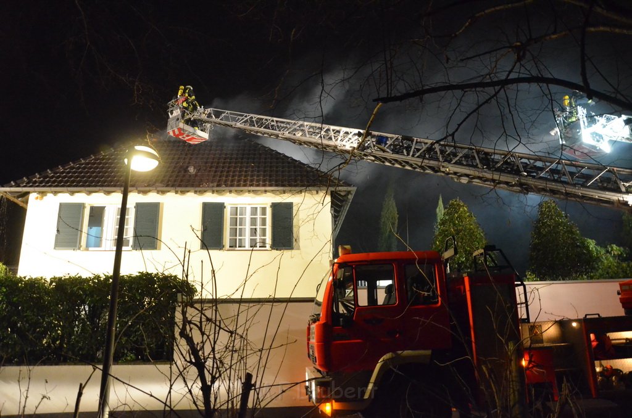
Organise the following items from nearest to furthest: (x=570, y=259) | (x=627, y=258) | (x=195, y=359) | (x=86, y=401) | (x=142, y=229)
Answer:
(x=195, y=359) < (x=86, y=401) < (x=142, y=229) < (x=570, y=259) < (x=627, y=258)

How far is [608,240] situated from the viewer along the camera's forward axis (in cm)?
4159

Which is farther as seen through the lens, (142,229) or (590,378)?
(142,229)

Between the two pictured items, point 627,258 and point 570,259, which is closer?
point 570,259

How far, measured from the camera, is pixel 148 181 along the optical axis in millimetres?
14812

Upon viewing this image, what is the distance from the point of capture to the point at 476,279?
600 cm

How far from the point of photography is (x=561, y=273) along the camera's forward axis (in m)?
27.3

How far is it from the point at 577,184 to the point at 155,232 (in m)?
12.7

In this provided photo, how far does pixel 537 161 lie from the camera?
39.8 feet

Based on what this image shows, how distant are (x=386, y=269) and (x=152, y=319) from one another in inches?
162

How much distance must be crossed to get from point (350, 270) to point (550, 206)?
85.4 feet

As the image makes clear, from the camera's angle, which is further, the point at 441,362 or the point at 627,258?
the point at 627,258

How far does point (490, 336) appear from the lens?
5738 millimetres

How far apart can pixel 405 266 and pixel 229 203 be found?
30.8 ft

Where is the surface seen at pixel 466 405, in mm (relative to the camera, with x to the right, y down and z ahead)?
(2118, 2778, 6043)

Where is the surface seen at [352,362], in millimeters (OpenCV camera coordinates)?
(524, 2188, 6117)

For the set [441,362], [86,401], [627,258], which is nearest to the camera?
[441,362]

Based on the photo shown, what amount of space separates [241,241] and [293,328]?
4.97 m

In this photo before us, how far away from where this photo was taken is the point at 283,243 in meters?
13.9

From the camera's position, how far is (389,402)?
5898 mm

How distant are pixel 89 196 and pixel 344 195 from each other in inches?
350

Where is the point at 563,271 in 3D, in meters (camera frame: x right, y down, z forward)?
(15.76, 3.98, 27.28)

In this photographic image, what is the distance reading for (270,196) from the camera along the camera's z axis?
48.5 ft
